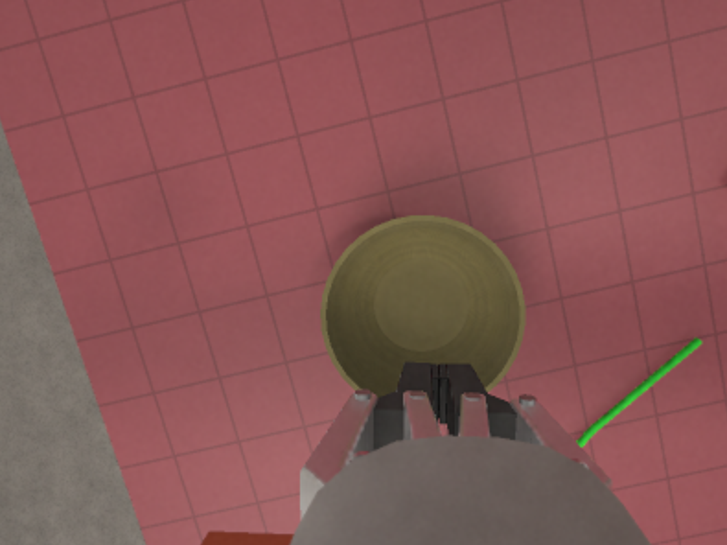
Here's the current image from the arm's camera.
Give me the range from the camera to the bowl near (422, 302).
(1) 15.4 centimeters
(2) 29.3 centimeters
2
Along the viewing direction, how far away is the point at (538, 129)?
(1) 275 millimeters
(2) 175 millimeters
1
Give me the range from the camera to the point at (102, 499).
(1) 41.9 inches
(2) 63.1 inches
1
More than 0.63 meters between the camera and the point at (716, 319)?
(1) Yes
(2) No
2
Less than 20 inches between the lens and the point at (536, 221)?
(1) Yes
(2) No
1
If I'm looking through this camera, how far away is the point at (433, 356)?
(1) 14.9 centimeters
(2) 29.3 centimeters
2
